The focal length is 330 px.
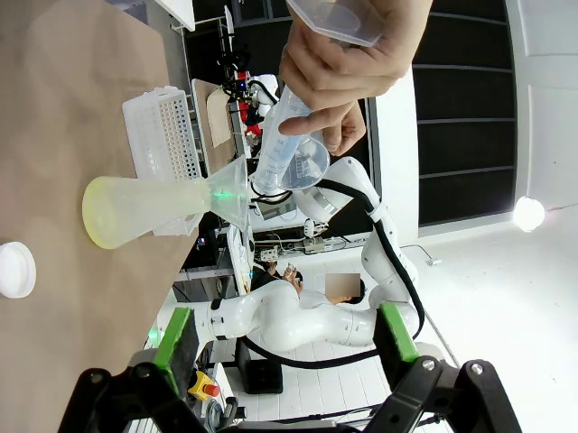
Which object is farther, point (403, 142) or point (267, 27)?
point (403, 142)

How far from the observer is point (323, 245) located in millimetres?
5283

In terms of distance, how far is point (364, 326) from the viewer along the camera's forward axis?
85.1 centimetres

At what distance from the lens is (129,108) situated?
51.8cm

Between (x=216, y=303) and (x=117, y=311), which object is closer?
(x=117, y=311)

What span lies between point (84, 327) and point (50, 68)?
32.8cm

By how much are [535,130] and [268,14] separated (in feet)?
14.21

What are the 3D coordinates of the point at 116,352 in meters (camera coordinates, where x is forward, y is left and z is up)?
(0.393, 0.244, -0.184)

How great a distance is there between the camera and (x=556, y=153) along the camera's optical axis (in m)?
3.45

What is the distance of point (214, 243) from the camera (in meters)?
2.93

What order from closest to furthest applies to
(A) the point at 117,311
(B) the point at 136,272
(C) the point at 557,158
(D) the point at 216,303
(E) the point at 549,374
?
(A) the point at 117,311 < (B) the point at 136,272 < (D) the point at 216,303 < (E) the point at 549,374 < (C) the point at 557,158

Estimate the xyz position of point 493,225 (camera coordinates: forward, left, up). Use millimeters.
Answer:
(4878, -3551, -49)

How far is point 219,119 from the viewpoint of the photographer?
2161 millimetres

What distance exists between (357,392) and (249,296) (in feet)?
8.10

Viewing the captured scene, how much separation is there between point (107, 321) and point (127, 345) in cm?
6.4

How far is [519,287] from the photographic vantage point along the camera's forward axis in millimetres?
3408

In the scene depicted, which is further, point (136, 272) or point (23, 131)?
point (136, 272)

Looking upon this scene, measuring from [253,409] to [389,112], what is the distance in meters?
4.05

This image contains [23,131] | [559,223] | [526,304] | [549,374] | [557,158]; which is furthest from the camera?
[559,223]

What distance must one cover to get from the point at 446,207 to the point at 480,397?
5505 mm

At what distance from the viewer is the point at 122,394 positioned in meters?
0.08

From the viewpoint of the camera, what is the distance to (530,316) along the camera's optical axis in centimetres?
292.6

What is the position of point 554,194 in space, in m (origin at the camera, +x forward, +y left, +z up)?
(3.685, -3.971, 0.415)
